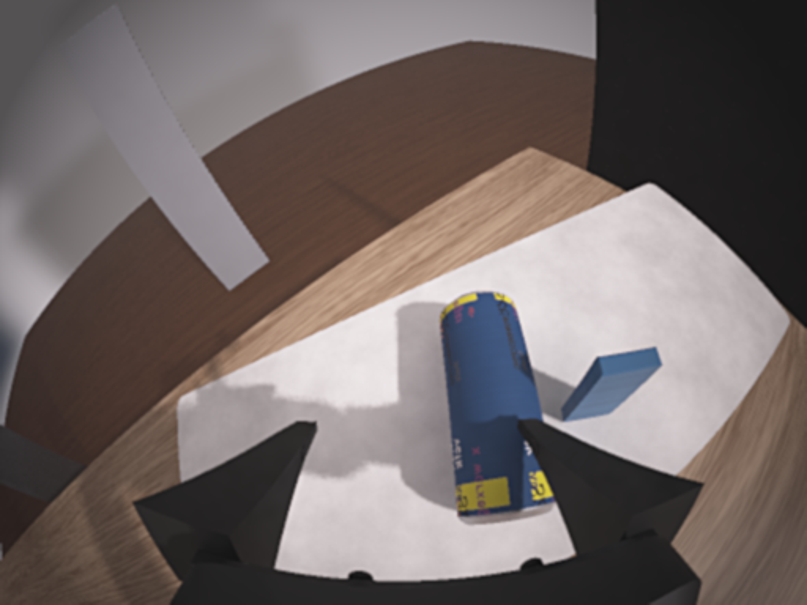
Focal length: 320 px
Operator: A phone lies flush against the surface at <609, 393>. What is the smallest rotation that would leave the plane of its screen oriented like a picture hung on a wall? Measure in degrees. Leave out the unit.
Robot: 0
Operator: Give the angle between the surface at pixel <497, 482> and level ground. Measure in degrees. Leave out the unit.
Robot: 12
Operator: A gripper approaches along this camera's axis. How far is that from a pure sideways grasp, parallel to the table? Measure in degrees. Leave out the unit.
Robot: 52
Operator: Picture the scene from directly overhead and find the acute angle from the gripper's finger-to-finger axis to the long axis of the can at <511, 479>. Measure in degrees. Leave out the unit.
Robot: 88
